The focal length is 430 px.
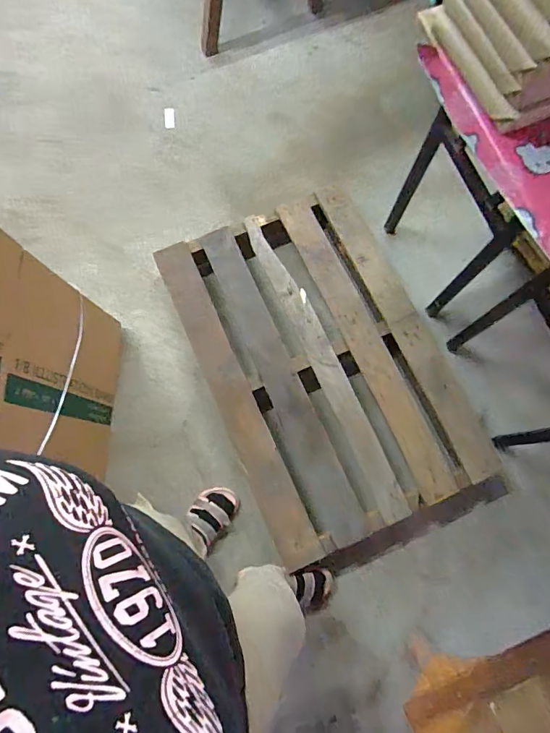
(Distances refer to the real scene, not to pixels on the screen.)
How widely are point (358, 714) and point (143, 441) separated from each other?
96.3cm

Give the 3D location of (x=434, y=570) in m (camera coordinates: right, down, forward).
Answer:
(0.466, 0.597, 1.252)

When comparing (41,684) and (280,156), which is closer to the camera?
(41,684)

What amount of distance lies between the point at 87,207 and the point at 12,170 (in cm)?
28.0

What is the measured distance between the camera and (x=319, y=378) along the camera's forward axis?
125.4 centimetres

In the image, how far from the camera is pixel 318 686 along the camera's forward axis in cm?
118.9

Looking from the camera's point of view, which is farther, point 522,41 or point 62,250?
point 62,250

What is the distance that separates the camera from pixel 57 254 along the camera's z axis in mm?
1492

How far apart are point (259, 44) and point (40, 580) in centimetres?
204.3

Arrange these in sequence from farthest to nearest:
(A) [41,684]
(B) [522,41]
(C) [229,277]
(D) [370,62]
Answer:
(D) [370,62]
(C) [229,277]
(B) [522,41]
(A) [41,684]

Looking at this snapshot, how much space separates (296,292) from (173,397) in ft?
1.716

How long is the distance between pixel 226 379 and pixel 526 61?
0.949 metres

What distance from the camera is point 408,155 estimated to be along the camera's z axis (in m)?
1.492

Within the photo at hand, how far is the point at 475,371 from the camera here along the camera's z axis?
1.417 metres

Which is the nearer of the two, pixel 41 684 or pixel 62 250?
pixel 41 684

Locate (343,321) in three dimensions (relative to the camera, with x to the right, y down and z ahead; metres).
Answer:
(0.211, -0.140, 1.325)

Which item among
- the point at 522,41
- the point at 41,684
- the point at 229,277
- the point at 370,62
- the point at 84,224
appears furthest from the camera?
the point at 370,62

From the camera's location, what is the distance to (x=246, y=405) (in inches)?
50.44

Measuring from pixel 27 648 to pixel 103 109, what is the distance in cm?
205.4

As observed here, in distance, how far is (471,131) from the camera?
76.9 cm

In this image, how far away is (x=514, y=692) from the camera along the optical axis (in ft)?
2.761

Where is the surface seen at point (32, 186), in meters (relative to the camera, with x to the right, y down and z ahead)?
(-0.864, -0.644, 1.530)

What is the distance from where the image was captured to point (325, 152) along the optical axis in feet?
5.200
